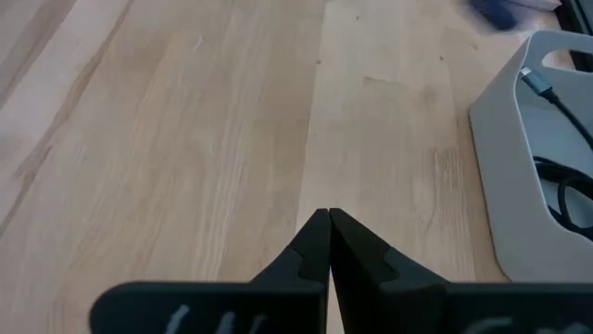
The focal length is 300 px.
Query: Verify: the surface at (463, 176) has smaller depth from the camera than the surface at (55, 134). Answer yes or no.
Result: no
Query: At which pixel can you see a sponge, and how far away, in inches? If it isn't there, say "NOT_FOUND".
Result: NOT_FOUND
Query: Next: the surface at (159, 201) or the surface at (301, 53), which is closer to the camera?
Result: the surface at (159, 201)
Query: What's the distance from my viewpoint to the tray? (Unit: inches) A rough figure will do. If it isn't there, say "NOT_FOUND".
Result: 9 in
